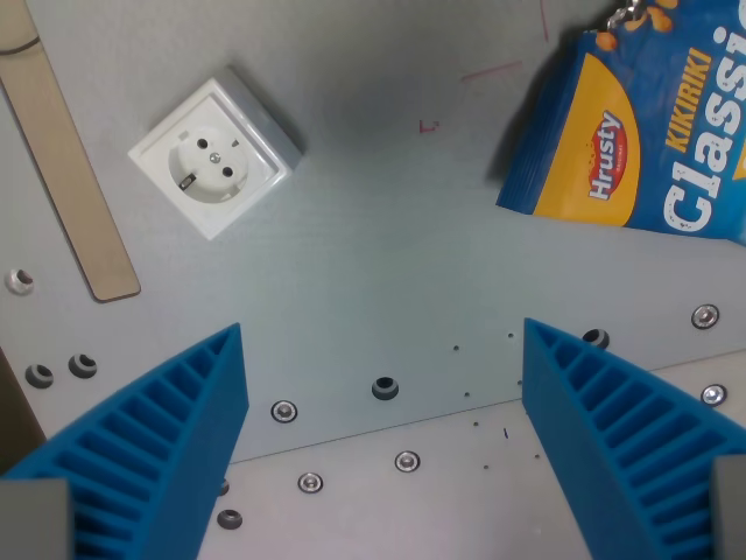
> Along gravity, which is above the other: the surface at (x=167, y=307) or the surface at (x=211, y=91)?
surface at (x=211, y=91)
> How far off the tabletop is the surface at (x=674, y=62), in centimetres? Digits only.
3.5
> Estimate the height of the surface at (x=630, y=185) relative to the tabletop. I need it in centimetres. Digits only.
4.0
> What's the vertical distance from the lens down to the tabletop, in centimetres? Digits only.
41.3
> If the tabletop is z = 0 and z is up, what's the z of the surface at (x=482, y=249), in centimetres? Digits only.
0.0
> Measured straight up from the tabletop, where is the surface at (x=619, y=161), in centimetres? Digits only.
4.0
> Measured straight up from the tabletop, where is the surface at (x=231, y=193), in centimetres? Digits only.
4.3
